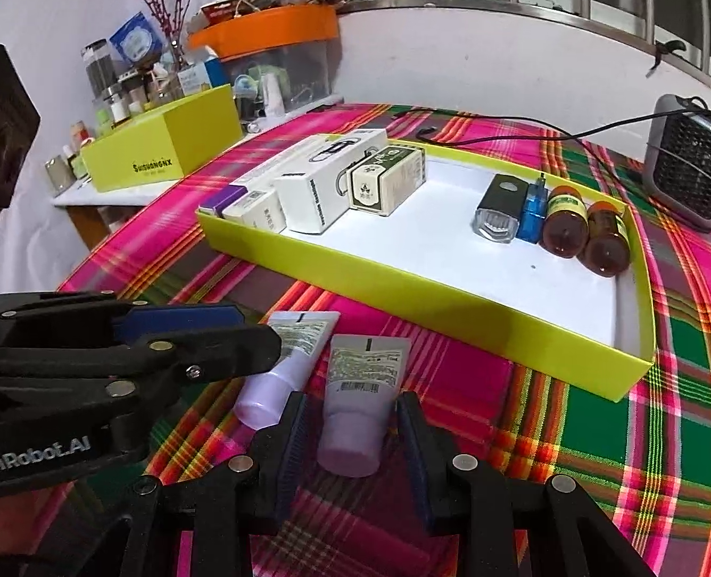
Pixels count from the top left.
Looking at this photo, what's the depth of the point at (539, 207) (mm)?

About 186 millimetres

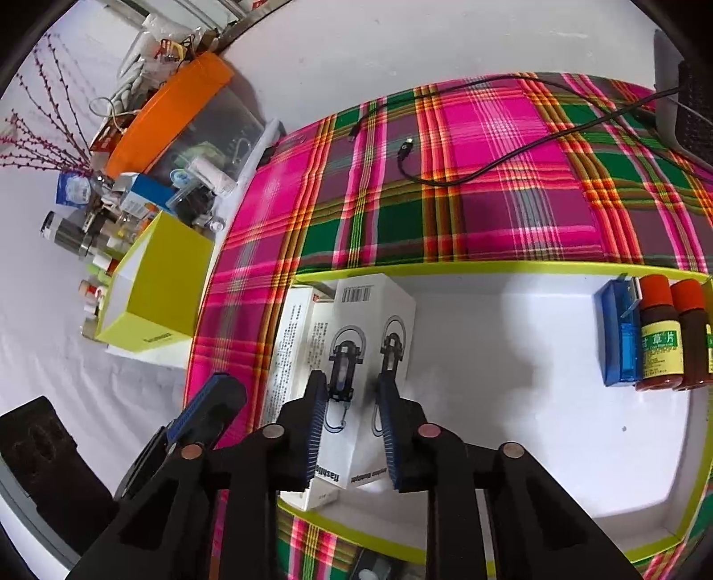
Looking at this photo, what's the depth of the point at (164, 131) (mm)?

About 268 millimetres

